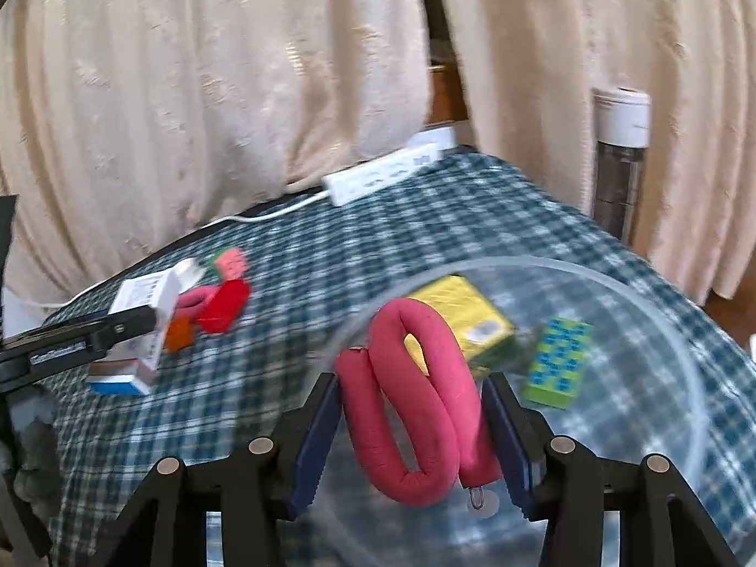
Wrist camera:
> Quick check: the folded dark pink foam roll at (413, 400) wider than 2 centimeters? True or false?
true
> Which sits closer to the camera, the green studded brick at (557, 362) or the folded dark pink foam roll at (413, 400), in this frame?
folded dark pink foam roll
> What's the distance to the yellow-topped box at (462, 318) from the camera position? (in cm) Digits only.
20.2
